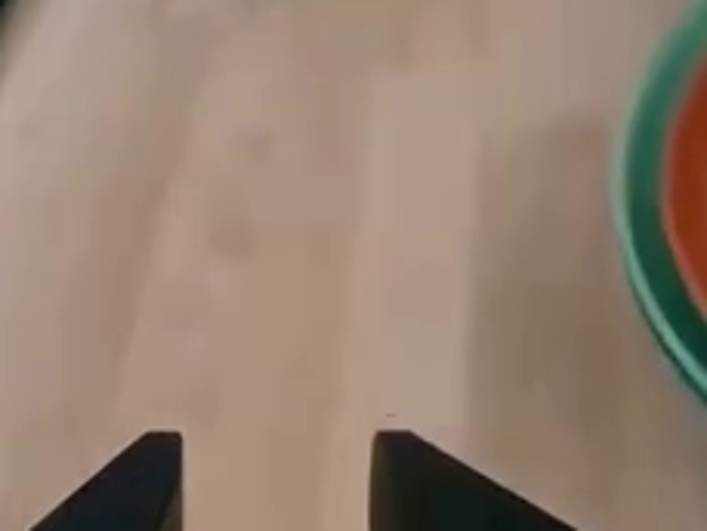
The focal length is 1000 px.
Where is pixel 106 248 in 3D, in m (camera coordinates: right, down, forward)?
(-0.110, -0.008, 0.432)

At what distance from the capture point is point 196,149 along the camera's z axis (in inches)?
17.76

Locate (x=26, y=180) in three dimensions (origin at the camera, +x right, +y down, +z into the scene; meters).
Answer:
(-0.164, -0.043, 0.483)

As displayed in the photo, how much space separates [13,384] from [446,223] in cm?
18.8

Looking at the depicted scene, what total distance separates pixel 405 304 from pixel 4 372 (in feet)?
0.577

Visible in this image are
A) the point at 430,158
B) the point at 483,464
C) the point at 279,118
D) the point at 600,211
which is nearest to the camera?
the point at 483,464

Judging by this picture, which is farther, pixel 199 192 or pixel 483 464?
pixel 199 192

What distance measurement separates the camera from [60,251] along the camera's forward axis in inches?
17.37

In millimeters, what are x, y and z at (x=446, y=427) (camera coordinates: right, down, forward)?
(28, 52, 325)

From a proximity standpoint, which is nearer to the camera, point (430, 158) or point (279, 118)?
point (430, 158)

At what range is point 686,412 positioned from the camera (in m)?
0.302

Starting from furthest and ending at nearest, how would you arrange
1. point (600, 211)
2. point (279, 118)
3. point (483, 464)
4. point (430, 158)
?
point (279, 118), point (430, 158), point (600, 211), point (483, 464)

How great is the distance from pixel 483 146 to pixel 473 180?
0.017 m

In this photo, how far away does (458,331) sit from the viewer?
0.345 metres

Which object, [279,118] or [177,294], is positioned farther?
[279,118]

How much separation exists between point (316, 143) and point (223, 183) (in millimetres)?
43

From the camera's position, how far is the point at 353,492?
32.1 cm

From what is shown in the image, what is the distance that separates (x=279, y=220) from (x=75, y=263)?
0.099 m

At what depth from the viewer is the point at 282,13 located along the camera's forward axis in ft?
1.601

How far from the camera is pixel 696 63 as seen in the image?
1.027 ft

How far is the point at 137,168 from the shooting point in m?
0.458

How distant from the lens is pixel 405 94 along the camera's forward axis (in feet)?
1.388

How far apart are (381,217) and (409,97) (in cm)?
6.2
